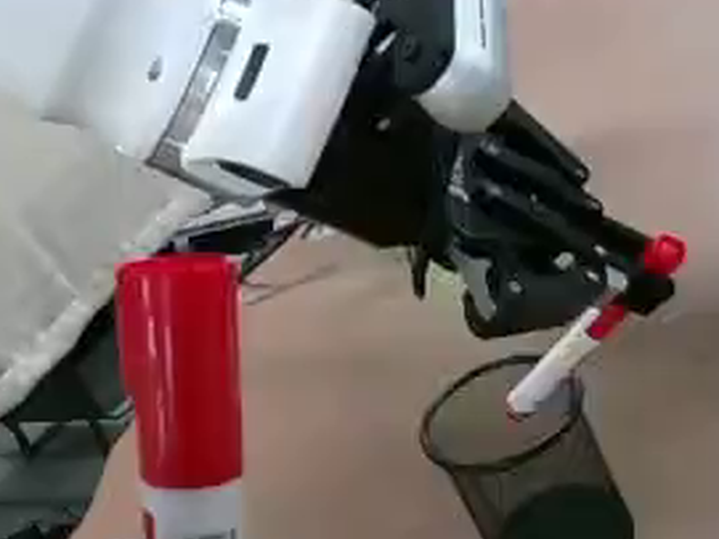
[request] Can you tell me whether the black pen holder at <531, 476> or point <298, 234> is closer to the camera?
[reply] black pen holder at <531, 476>
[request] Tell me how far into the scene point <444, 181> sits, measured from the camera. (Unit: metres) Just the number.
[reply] 0.449
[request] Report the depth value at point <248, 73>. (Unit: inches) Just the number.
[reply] 15.0
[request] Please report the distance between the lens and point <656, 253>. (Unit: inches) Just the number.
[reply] 16.9
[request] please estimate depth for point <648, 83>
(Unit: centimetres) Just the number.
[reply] 108.8
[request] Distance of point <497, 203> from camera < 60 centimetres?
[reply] Yes
